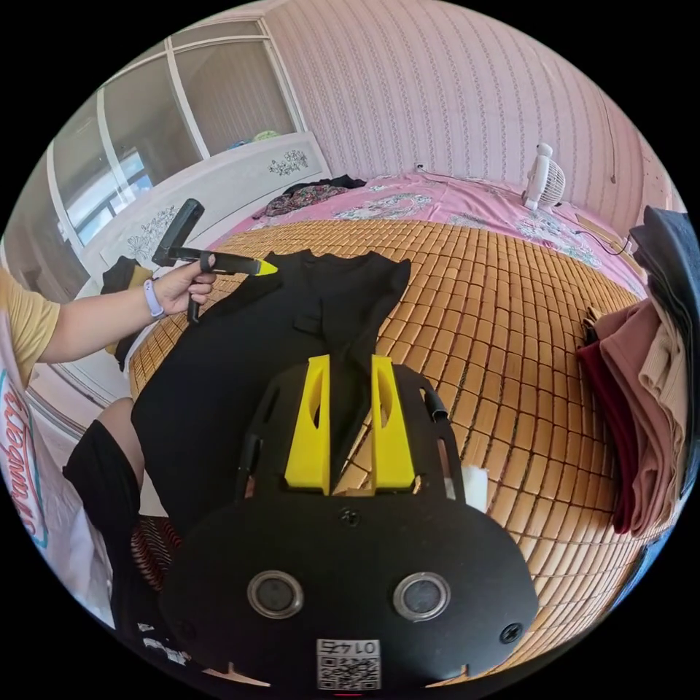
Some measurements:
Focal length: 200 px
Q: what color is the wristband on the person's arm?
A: light purple
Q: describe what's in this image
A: A gripper with yellow jaws faces a dark garment laid out on a woven mat, while a person on the left holds another yellow-tipped tool and folded clothes are stacked on the right.
Q: Depth estimate for the black shirt at pixel (240, 364), please. Roughly is fine.
A: 30 cm
Q: Please report the distance between the lens and pixel (375, 507). Roughly is fine.
A: 5 cm
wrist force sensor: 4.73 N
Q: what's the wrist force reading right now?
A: The wrist force sensor reads 4.73 N.
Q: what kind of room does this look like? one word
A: Bedroom
